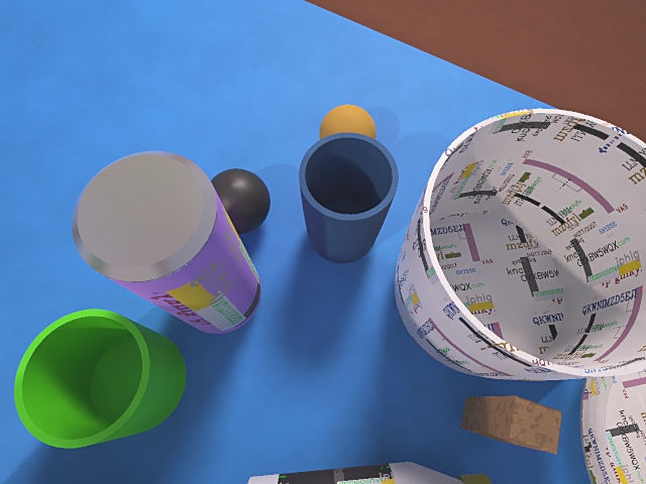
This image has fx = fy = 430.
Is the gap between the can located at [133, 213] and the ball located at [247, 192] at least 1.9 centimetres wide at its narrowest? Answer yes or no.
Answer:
No
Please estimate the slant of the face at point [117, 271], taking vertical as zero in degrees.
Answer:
45 deg
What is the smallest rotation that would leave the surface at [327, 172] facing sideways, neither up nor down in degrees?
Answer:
1 deg
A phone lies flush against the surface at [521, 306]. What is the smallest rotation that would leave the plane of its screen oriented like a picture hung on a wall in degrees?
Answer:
90 deg
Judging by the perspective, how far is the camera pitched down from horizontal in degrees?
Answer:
70 deg
